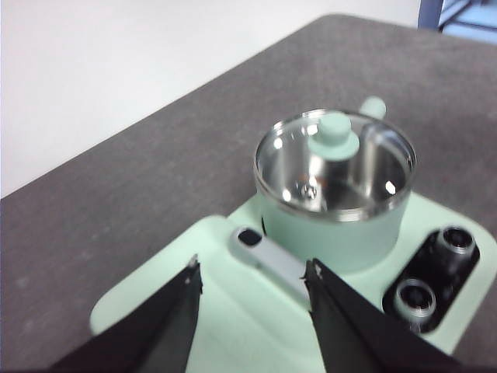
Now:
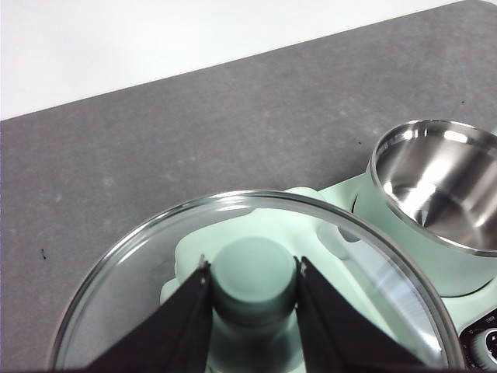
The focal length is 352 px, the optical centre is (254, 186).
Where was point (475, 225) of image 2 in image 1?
[366, 194]
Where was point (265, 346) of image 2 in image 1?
moved
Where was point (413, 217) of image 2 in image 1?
[316, 210]
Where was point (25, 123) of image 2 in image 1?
out of view
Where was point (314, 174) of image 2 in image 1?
[227, 204]
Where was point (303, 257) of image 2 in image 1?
moved
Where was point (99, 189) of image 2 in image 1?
[15, 293]
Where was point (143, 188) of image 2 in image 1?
[61, 275]
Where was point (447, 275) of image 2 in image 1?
[348, 248]
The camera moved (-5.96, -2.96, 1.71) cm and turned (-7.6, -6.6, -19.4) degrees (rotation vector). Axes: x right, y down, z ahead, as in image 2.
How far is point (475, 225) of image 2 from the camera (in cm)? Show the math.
Match in image 1: (366, 194)
Lens distortion: small
With the camera's turn undone = (366, 194) rotated by (7.6, 6.6, 19.4) degrees = (410, 193)
Disparity in x = 410 - 475 = -65 px
Pixels from centre = 410 - 254 = 156 px
Depth = (focal length * move right - pixels from centre * move ahead) / disparity = (352 * (-5.96) - 156 * 1.71) / (-65) = (-2097.92 - 266.76) / (-65) = -2364.68 / (-65) = 36.4 cm
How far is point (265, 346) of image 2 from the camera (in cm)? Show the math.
Match in image 1: it moved, so can't triangulate
Depth ~ 11.3 cm
